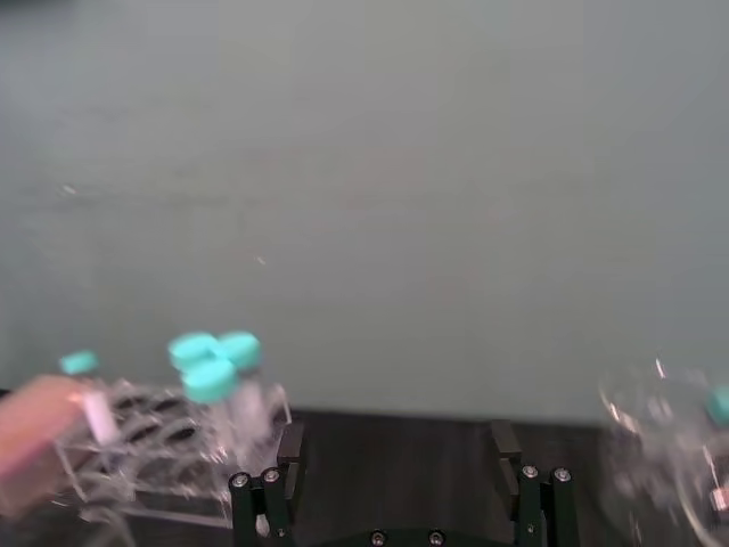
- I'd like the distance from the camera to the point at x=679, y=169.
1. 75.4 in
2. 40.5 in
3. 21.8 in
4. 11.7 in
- 3
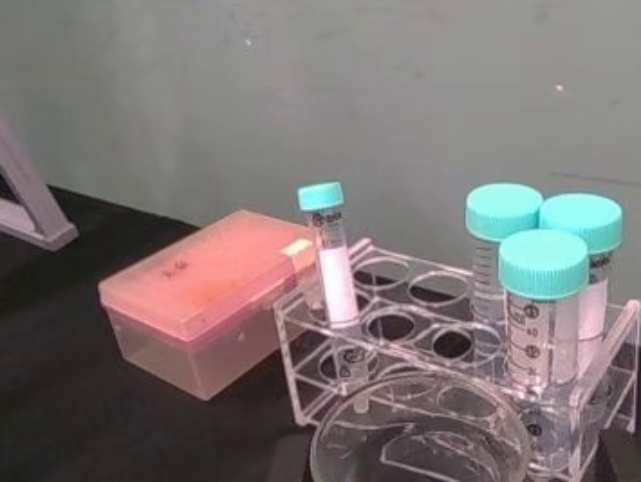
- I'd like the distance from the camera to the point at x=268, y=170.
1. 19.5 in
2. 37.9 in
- 2
